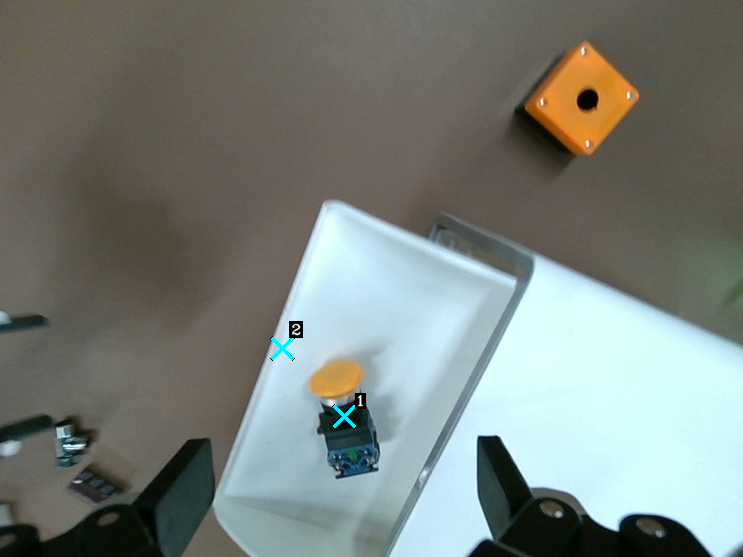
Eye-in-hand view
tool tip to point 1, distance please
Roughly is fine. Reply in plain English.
Something like 0.16 m.
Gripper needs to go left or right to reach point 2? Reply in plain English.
left
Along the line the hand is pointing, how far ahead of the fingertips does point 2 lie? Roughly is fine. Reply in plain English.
Roughly 0.17 m.
